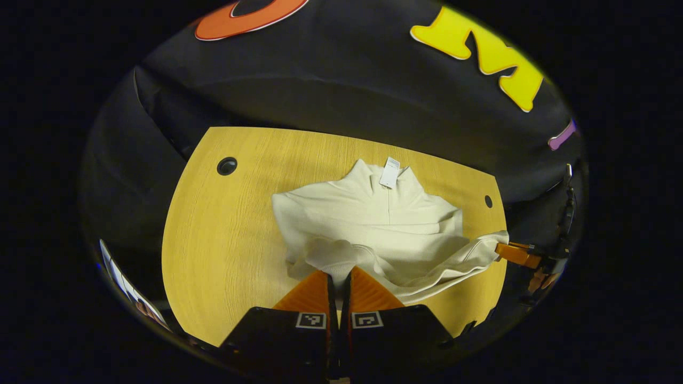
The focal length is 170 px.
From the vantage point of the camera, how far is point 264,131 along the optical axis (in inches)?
17.36
